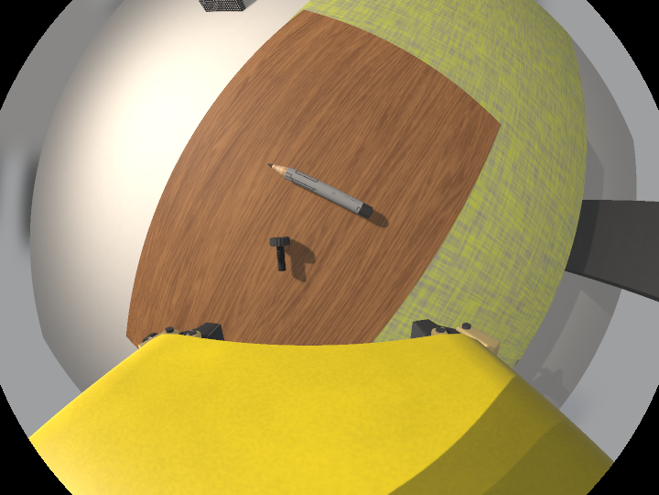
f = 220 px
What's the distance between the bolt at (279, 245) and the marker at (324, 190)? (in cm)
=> 7.9
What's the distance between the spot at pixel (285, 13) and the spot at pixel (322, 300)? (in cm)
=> 181.0
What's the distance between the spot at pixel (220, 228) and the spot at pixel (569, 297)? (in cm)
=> 256.8
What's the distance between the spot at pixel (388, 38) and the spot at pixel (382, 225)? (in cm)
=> 29.6
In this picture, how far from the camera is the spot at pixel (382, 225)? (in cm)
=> 26.2
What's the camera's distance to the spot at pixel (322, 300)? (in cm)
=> 27.5
